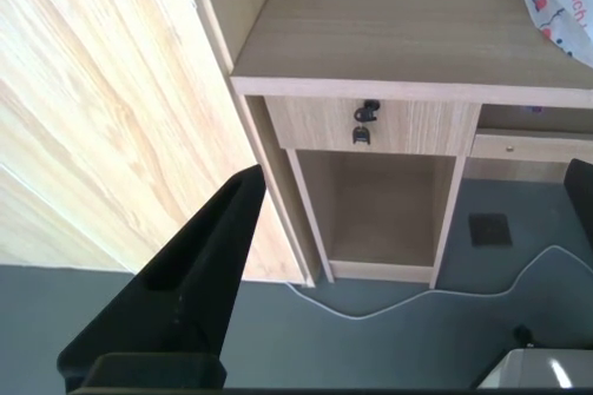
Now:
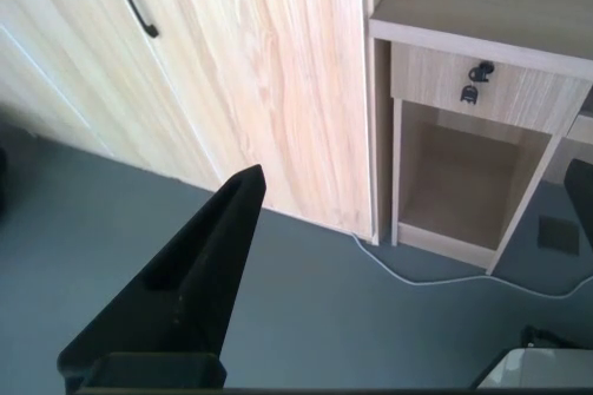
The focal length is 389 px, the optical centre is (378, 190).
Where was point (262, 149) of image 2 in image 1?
[155, 222]
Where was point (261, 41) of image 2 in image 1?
[112, 117]
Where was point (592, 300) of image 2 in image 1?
[532, 288]
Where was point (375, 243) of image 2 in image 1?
[311, 285]
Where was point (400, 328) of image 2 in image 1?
[354, 370]
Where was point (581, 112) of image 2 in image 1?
[478, 131]
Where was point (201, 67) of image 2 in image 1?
[50, 153]
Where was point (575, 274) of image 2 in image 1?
[512, 266]
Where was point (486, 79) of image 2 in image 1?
[374, 117]
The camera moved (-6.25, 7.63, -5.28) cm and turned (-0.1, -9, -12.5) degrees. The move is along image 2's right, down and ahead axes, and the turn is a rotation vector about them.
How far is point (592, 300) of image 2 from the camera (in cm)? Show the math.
Same point in image 1: (532, 288)
Lens distortion: small
Corrected for the turn = (532, 288) rotated by (0.1, 9, 12.5) degrees = (580, 335)
Parallax in y = 335 - 300 = 35 px
Pixels from centre = 335 - 190 = 145 px
Depth = (focal length * move down - pixels from centre * move ahead) / parallax = (389 * 7.63 - 145 * (-5.28)) / 35 = (2968.07 - (-765.6)) / 35 = 3733.67 / 35 = 106.7 cm
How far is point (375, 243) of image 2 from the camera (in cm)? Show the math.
Same point in image 1: (311, 285)
Lens distortion: small
Corrected for the turn = (311, 285) rotated by (0.1, 9, 12.5) degrees = (354, 273)
Parallax in y = 273 - 243 = 30 px
Pixels from centre = 273 - 190 = 83 px
Depth = (focal length * move down - pixels from centre * move ahead) / parallax = (389 * 7.63 - 83 * (-5.28)) / 30 = (2968.07 - (-438.24)) / 30 = 3406.31 / 30 = 113.5 cm
